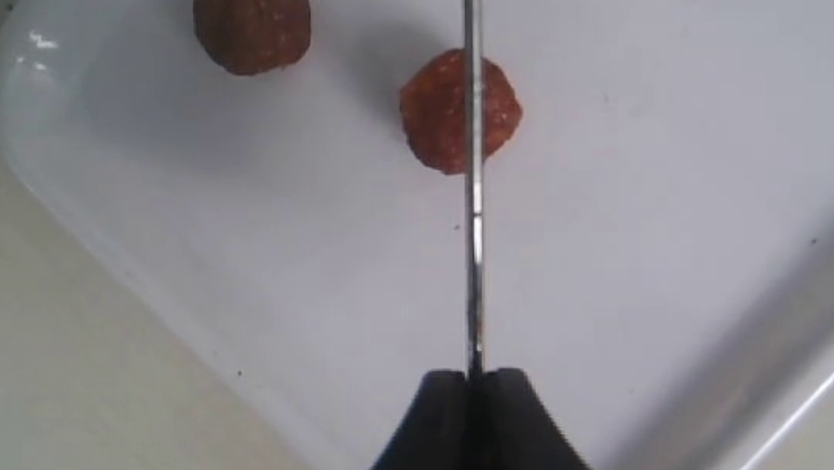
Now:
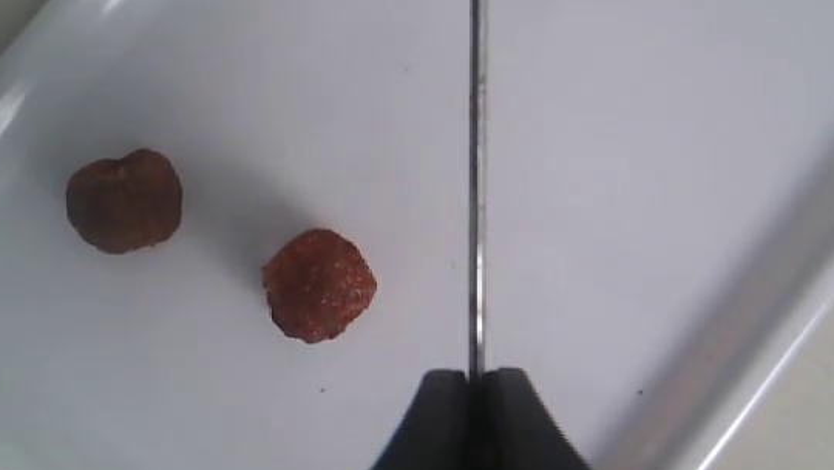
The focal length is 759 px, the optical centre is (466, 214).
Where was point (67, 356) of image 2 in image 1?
[198, 184]
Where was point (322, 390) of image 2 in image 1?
[456, 227]
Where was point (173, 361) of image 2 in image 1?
[304, 192]
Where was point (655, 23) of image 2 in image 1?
out of view
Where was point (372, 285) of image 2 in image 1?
[517, 112]
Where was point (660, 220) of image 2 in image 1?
out of view
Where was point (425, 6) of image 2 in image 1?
out of view
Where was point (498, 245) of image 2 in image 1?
[655, 74]
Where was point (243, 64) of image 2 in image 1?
out of view
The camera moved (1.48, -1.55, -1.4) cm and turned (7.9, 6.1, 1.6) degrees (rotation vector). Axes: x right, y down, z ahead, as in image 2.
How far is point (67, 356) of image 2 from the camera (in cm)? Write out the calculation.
Match in image 1: (198, 184)
Lens distortion: small
With the camera's turn undone = (198, 184) rotated by (-7.9, -6.1, -1.6) degrees = (102, 299)
Parallax in y = 299 − 356 = -57 px
Pixels from centre = 299 − 214 = 85 px
Depth = (focal length × move down − pixels from centre × move ahead) ÷ parallax = (759 × (-1.55) − 85 × (-1.4)) ÷ (-57) = (-1176.45 − (-119)) ÷ (-57) = -1057.45 ÷ (-57) = 18.6 cm
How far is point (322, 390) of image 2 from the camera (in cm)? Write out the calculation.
Match in image 1: (456, 227)
Lens distortion: small
With the camera's turn undone = (456, 227) rotated by (-7.9, -6.1, -1.6) degrees = (376, 335)
Parallax in y = 335 − 390 = -55 px
Pixels from centre = 335 − 214 = 121 px
Depth = (focal length × move down − pixels from centre × move ahead) ÷ parallax = (759 × (-1.55) − 121 × (-1.4)) ÷ (-55) = (-1176.45 − (-169.4)) ÷ (-55) = -1007.05 ÷ (-55) = 18.3 cm
